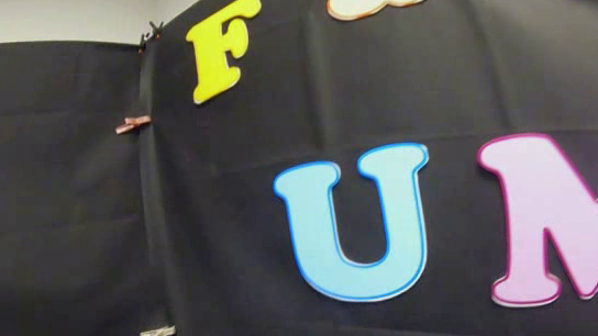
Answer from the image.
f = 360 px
Give me the range from the camera to point 346,223.
a) 137.7 cm
b) 67.8 cm
b

Which is further off, point 326,209 or point 231,196?
a) point 326,209
b) point 231,196
b

Need to know the nearer one: point 201,330 or point 576,152.
a) point 576,152
b) point 201,330
a

Estimate the true distance between point 201,330 and point 231,196.
a) 46.6 cm
b) 28.9 cm
a

